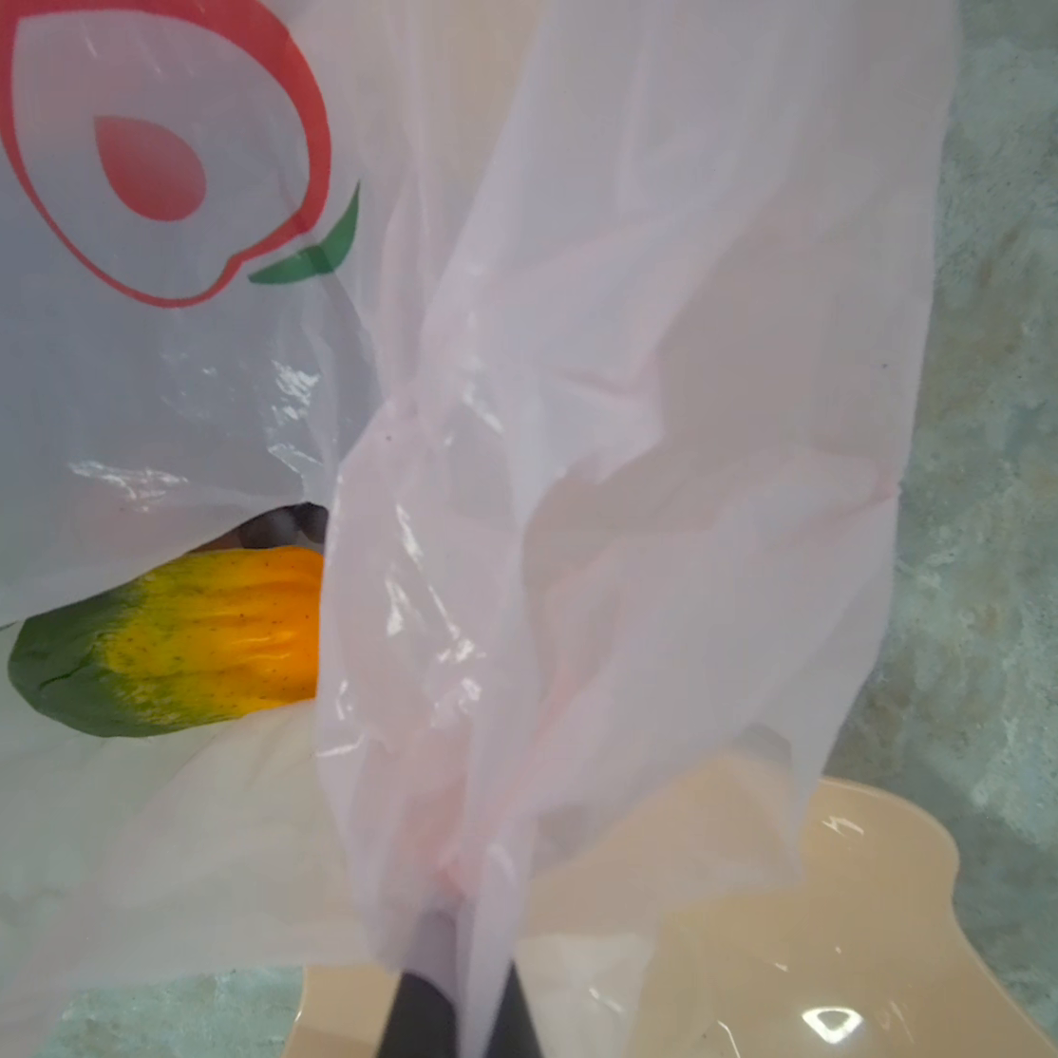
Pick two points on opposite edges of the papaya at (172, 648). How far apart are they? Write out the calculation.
Physical size ≈ 4.4 cm
Endpoints: (155, 569), (190, 726)
Size in pixels = √((190 − 155)² + (726 − 569)²) = 161 px
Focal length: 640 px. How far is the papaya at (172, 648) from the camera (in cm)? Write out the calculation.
Distance = focal length × physical size / size in pixels = 640 × 4.4 / 161 = 17.5 cm
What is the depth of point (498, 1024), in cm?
6.1
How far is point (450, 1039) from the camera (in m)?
0.061
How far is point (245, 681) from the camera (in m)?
0.178
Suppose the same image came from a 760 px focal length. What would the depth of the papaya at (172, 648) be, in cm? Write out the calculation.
Distance = focal length × physical size / size in pixels = 760 × 4.4 / 161 = 20.8 cm
